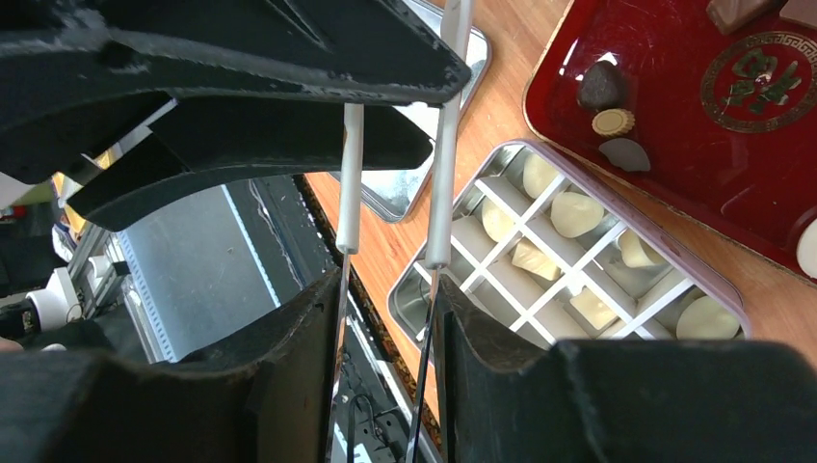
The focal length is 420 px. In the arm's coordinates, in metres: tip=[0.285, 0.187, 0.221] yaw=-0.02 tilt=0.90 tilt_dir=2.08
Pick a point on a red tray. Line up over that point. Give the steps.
Red tray: pixel (733, 153)
Spot straight below the gripper: (524, 229)
Offset right in the picture ≈ 0.112 m
Offset up in the picture ≈ 0.048 m
Picture right, in the arm's axes = (cos(yaw), sin(yaw)) = (cos(-0.02), sin(-0.02)) = (1.000, -0.020)
Picture up, in the arm's axes = (-sin(yaw), cos(yaw)) = (0.020, 1.000)
Move = offset right · picture right + offset up · picture up = 0.112 · (1.000, -0.020) + 0.048 · (0.020, 1.000) = (0.113, 0.046) m
Target = tip + move = (0.285, 0.187) + (0.113, 0.046) = (0.398, 0.233) m
Distance to move = √(0.113² + 0.046²) = 0.122 m
Lined up already (within 0.02 m)? 0.122 ≥ 0.02, so no
